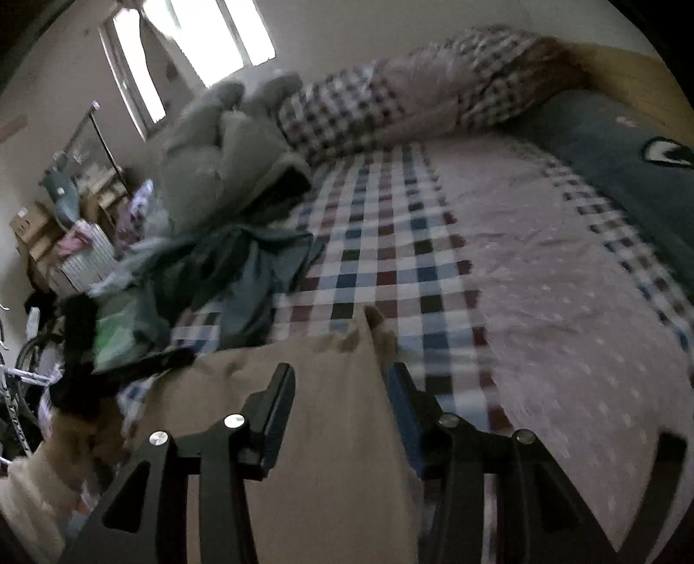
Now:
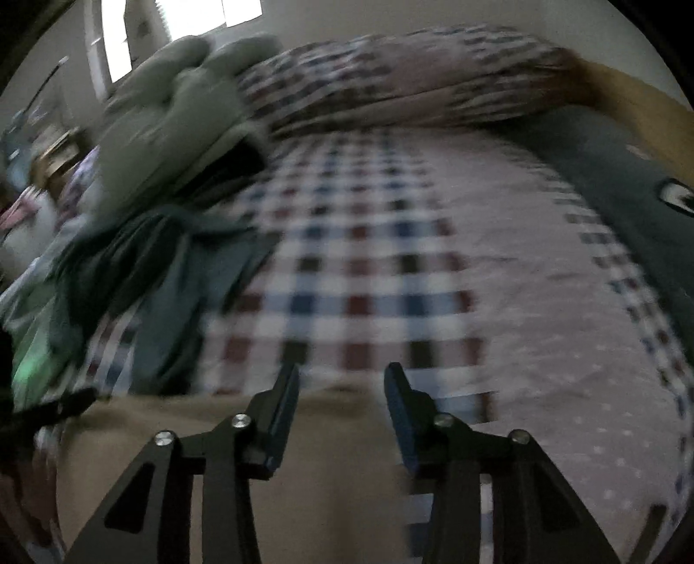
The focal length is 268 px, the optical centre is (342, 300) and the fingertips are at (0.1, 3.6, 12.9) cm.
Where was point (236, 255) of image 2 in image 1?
[295, 254]
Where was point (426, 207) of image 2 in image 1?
[437, 205]
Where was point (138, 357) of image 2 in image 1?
[225, 326]
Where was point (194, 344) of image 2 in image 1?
[268, 313]
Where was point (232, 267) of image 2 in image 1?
[294, 262]
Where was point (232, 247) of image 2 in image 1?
[291, 248]
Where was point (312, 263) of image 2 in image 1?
[352, 254]
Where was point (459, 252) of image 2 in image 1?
[460, 234]
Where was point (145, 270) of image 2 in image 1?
[224, 269]
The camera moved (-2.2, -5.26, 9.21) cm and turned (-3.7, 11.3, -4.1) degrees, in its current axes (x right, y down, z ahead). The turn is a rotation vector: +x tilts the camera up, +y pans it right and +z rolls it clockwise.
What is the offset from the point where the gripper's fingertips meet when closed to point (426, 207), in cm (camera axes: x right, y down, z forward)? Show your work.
In image 1: (437, 205)
Lens distortion: too large to triangulate
Depth ~ 30.9 cm
Right of the camera ~ 10.5 cm
Down from the camera ~ -11.6 cm
Offset = (right, down, depth) - fingertips = (10.5, -11.6, 30.9) - (0.1, 3.6, 12.9) = (10.4, -15.2, 18.0) cm
Would the fingertips close on that exact spot? no
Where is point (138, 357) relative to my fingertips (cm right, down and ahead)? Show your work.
In image 1: (225, 326)
Lens distortion: too large to triangulate
Depth ~ 18.8 cm
Right of the camera ~ -18.7 cm
Down from the camera ~ 5.2 cm
Offset = (right, down, depth) - fingertips = (-18.7, 5.2, 18.8) - (0.1, 3.6, 12.9) = (-18.8, 1.6, 5.9) cm
Would the fingertips close on that exact spot? no
